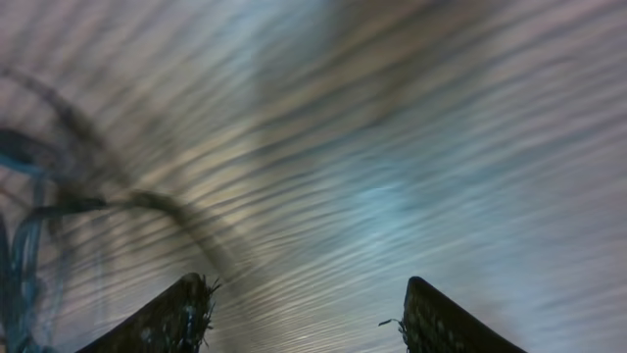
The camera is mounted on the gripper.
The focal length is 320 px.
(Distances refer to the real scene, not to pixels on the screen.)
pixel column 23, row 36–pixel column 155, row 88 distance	5 centimetres
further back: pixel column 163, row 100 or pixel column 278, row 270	pixel column 278, row 270
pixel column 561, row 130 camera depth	12 centimetres
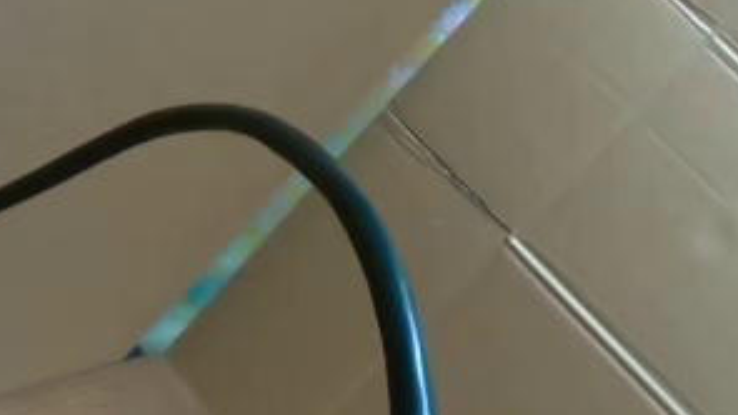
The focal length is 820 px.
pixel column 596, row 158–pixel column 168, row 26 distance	50 centimetres
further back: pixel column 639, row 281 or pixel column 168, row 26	pixel column 639, row 281
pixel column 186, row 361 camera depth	109 centimetres
